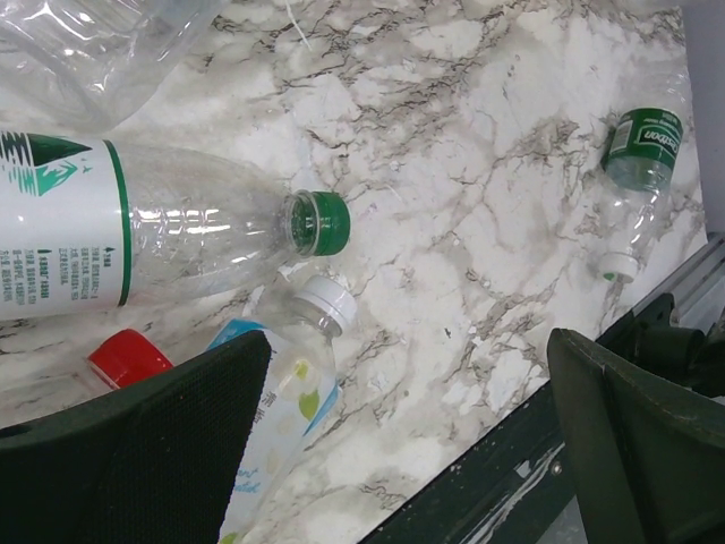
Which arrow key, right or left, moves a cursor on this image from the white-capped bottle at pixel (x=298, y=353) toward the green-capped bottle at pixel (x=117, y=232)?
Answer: Left.
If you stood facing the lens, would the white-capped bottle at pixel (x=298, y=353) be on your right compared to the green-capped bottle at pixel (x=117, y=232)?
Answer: No.
